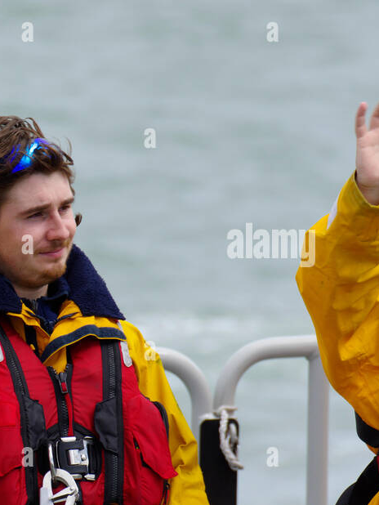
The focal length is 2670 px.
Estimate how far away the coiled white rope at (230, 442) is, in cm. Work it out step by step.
Endpoints: (225, 406), (233, 470)
Physical span ~ 16.4 cm
Apparent span = sqrt((233 - 225)**2 + (470 - 406)**2) = 64 px
Distance from the camera = focal length * physical span / apparent span = 2670 * 16.4 / 64 = 684.2 cm
